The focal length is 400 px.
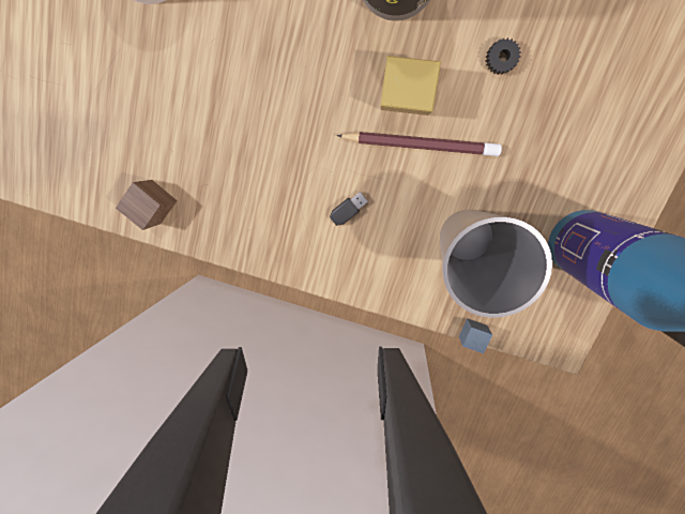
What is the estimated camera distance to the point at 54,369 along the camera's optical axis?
133.8cm

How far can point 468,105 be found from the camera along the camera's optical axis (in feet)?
1.17

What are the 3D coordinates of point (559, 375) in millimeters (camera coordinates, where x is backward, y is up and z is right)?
(-1147, -338, 620)

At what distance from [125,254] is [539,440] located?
136.3 centimetres

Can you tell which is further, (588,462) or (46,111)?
(588,462)

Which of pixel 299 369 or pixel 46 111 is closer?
pixel 46 111

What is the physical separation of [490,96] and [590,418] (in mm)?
1182

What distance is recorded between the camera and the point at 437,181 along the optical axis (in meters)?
0.38

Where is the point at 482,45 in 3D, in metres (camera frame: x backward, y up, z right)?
(-0.342, 0.180, 0.119)

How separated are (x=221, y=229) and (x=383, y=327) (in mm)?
828

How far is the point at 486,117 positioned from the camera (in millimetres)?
356

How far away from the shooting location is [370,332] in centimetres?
114.2

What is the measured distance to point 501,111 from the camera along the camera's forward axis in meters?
0.35

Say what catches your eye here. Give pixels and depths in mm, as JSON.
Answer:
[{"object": "cup", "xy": [492, 262], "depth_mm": 359}, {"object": "pencil", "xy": [425, 144], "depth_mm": 358}, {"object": "bottle", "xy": [625, 266], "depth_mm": 260}, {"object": "block", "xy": [410, 85], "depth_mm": 317}, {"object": "gear", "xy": [510, 54], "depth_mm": 332}, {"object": "USB stick", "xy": [348, 209], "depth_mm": 382}]

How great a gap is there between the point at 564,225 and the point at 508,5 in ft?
0.63

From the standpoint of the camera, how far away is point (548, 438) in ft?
3.95

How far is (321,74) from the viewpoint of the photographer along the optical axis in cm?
36.2

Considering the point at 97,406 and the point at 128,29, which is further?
the point at 97,406
